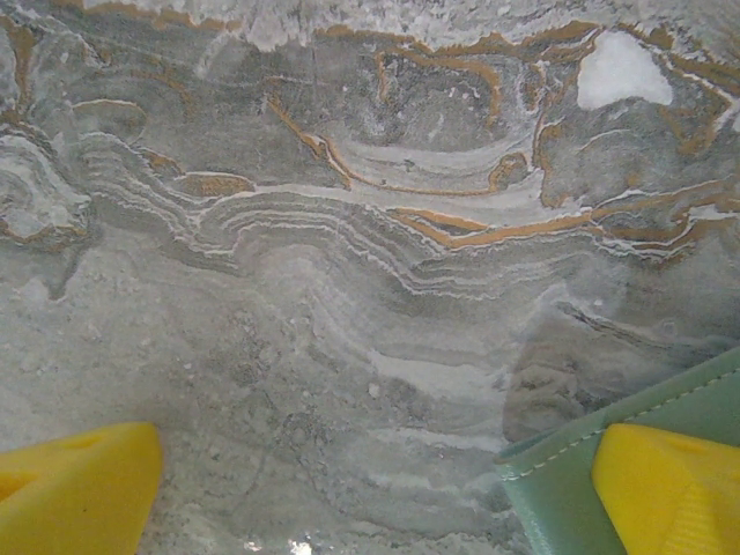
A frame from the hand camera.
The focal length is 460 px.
Estimate how far from the lens the point at x=538, y=457 is. (Unit: millimeters)
92 millimeters
What's the distance to the point at x=363, y=451 from the camera position, in millimeters?
100 millimeters
How far away does the point at x=175, y=378 sit from the point where this was shot, in millimeters?
99 millimeters
Compute the depth of the point at x=393, y=490 in camera coordinates. (Unit: millimeters)
99 millimeters
200 millimeters: is the point at x=417, y=119 farther than that from the camera?
no
Work out how far the point at x=483, y=375 is from the camera's viewpoint. (Unit: millimeters)
100 millimeters
Looking at this photo, what's the depth of the point at x=461, y=398, in millimeters?
100 millimeters
